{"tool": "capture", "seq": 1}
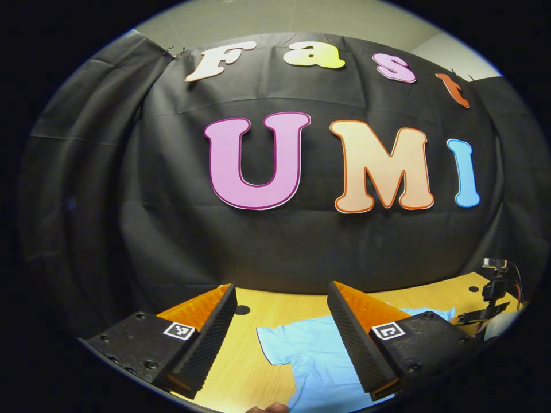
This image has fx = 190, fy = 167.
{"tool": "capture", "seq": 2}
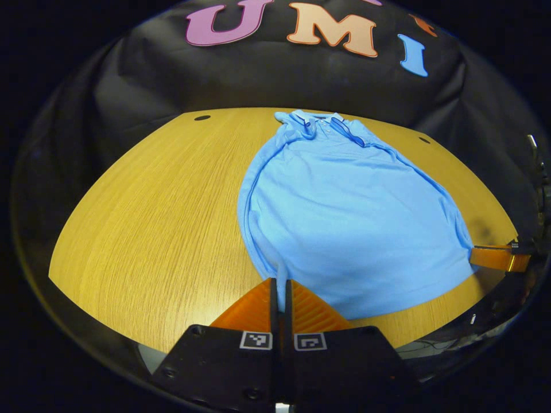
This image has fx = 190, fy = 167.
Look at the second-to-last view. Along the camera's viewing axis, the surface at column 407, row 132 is 16.7 inches out.
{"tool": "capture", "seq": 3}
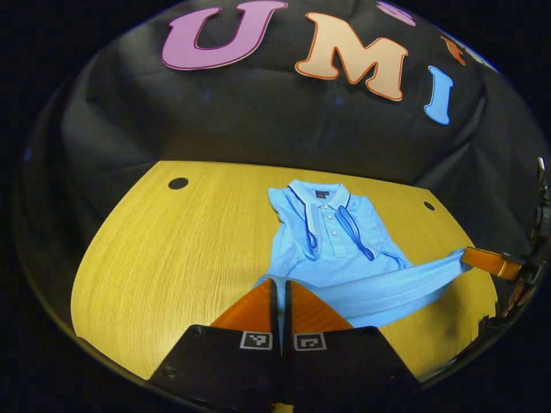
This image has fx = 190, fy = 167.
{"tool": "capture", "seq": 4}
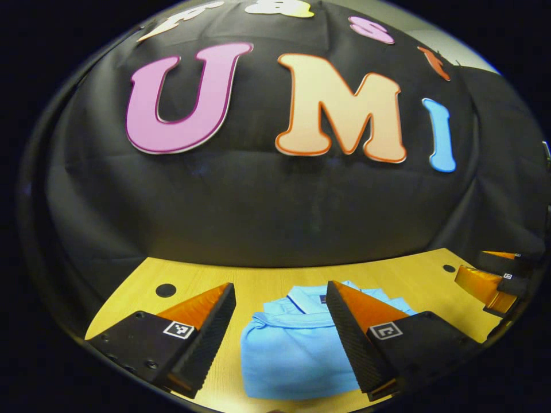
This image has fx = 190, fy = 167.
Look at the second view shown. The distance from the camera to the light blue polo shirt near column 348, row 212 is 8.1 inches.
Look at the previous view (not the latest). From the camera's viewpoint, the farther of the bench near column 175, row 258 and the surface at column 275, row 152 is the surface at column 275, row 152.
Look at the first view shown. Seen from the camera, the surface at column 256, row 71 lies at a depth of 21.1 inches.
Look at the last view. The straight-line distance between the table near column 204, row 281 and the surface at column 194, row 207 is 7.6 inches.
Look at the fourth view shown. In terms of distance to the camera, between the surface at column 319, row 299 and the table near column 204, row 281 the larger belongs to the table near column 204, row 281.
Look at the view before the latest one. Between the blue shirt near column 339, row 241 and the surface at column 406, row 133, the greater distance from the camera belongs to the surface at column 406, row 133.
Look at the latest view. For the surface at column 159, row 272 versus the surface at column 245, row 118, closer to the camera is the surface at column 245, row 118.
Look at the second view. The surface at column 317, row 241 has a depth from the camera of 7.0 inches.
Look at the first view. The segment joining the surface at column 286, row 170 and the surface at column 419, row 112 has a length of 22.0 inches.
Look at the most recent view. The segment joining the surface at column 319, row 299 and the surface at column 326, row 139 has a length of 14.3 inches.
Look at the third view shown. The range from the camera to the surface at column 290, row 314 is 3.6 inches.
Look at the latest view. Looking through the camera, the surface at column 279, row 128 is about 12.7 inches away.
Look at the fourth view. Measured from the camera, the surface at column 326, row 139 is 13.1 inches away.
